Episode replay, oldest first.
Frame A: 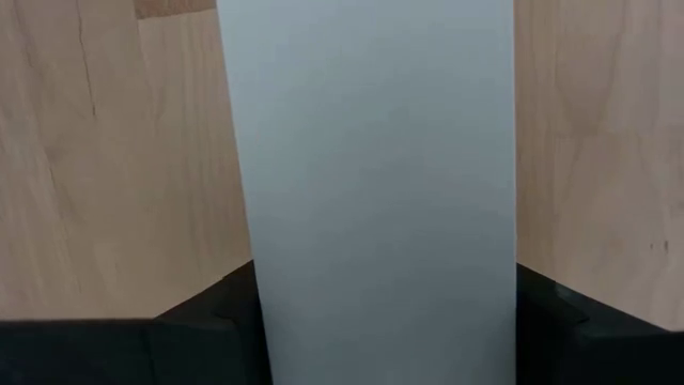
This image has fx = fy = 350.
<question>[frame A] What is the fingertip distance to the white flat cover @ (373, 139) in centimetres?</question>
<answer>Approx. 5.5cm.</answer>
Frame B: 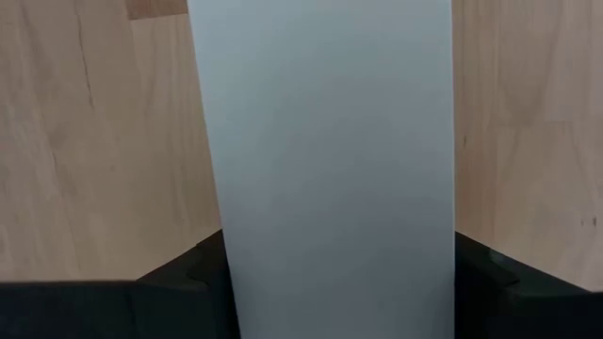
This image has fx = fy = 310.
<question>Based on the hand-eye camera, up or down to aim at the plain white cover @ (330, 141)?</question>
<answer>Up.</answer>
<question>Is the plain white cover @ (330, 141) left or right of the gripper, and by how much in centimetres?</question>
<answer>0.5cm to the left.</answer>
